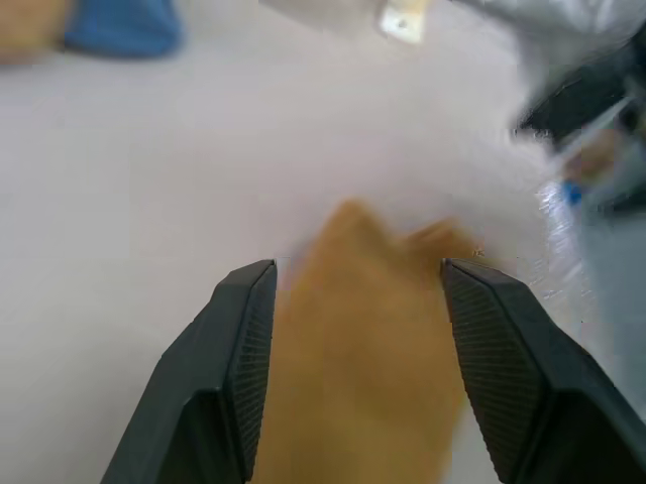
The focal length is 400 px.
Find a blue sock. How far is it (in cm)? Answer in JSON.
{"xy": [108, 27], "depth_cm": 20.9}
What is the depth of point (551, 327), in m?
0.067
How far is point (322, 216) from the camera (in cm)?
19.0
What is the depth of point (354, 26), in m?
0.355
